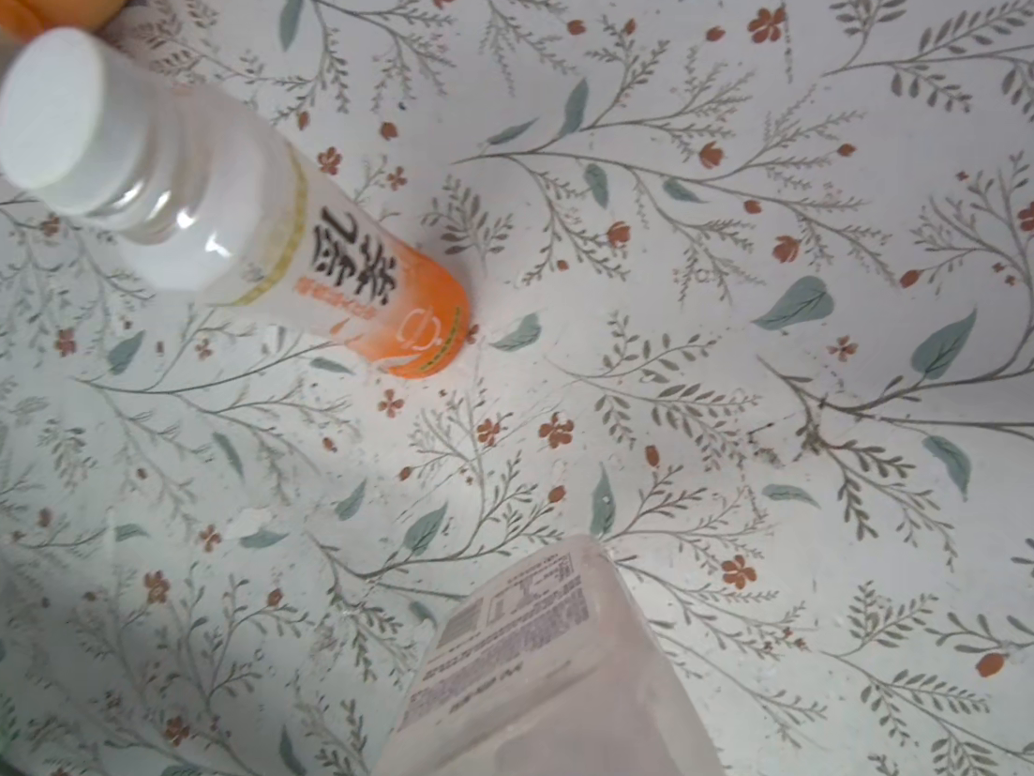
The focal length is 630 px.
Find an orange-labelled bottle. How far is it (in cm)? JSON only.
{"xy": [157, 159], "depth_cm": 16.1}
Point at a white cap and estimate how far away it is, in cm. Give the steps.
Position in the image: (76, 113)
Endpoints: (30, 191), (115, 50)
Size in the image = sqrt((115 - 30)^2 + (191 - 50)^2) = 165 px
True size ≈ 3.7 cm
Distance = focal length * true size / size in the image = 630 * 3.7 / 165 = 14.1 cm
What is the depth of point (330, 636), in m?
0.338
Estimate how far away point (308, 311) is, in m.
0.227
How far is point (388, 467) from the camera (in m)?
0.335
